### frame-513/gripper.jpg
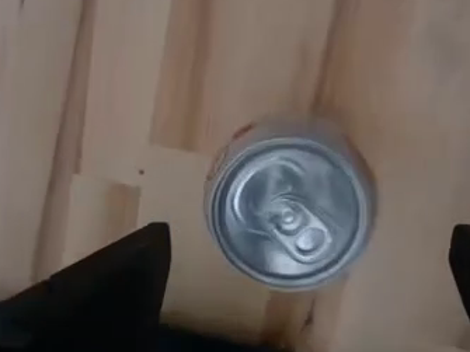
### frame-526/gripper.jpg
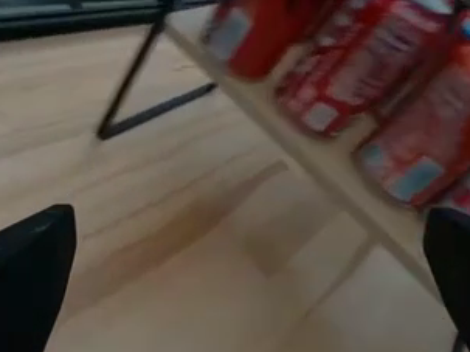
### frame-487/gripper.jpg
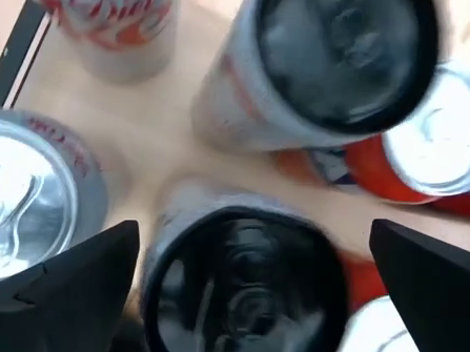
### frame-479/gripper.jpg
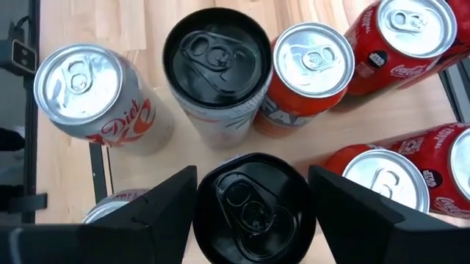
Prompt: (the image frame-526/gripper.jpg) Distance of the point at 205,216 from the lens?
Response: About 48.4 centimetres.

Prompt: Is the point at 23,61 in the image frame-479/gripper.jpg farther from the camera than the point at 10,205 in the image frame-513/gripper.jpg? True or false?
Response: True.

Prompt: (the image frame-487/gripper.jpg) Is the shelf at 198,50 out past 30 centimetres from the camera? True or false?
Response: False.

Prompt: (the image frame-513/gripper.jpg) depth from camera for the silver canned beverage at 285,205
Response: About 15.5 centimetres.

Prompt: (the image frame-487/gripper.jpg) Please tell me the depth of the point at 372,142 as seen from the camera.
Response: About 13.6 centimetres.

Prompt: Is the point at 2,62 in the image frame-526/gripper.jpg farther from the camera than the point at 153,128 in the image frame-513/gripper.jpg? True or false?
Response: True.

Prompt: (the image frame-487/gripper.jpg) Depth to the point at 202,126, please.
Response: About 22.1 centimetres.

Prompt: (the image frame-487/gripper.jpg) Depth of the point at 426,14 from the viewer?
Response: About 9.5 centimetres.

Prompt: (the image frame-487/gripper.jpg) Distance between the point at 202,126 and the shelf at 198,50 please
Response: About 5.5 centimetres.

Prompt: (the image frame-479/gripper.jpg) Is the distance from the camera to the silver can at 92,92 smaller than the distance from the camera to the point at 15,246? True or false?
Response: False.

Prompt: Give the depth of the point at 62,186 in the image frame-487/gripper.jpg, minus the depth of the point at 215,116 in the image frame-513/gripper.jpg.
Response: -17.1 centimetres.

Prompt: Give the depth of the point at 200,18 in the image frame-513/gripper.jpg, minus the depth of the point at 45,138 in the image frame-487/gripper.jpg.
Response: 16.0 centimetres.

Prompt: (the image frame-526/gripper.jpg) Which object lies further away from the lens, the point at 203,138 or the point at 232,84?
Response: The point at 203,138.

